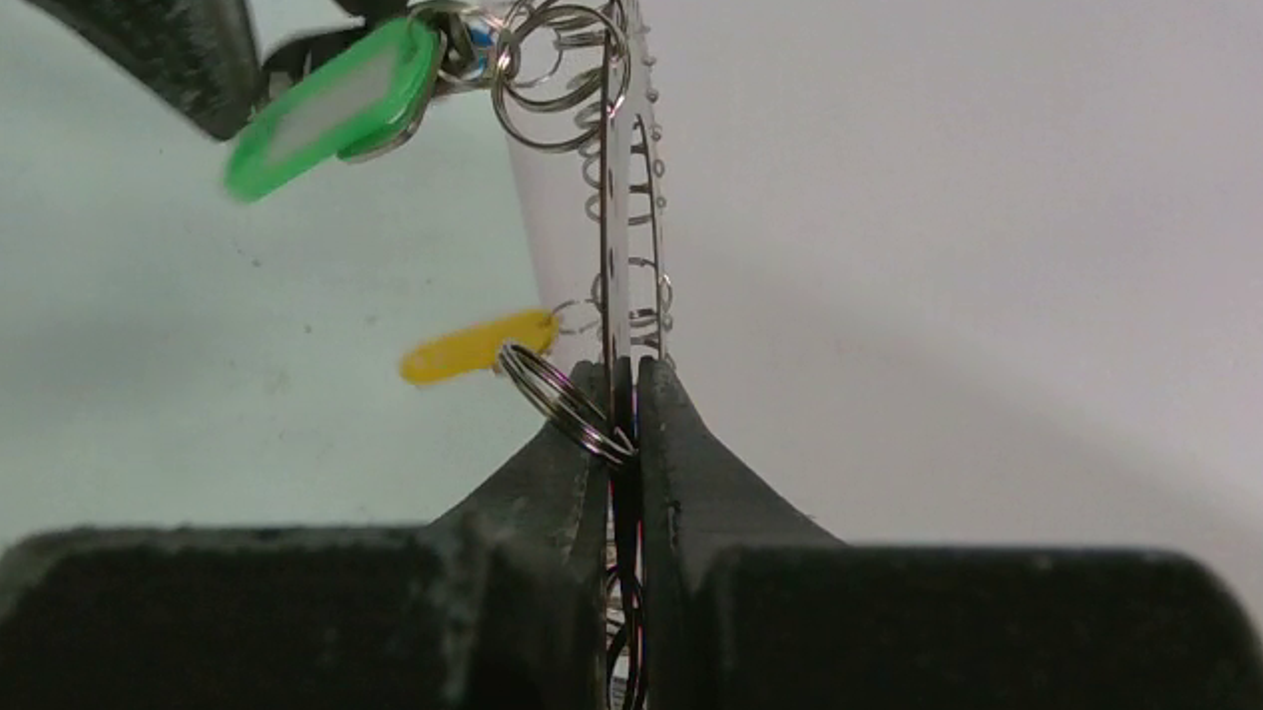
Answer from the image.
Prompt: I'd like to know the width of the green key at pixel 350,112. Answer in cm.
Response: around 1.6 centimeters

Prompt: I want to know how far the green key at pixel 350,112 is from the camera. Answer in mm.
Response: around 139 millimeters

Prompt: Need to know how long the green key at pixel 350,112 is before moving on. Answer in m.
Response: around 0.044 meters

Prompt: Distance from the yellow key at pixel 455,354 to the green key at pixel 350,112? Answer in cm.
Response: around 45.2 centimeters

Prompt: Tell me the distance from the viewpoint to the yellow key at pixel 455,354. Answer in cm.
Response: around 57.8 centimeters

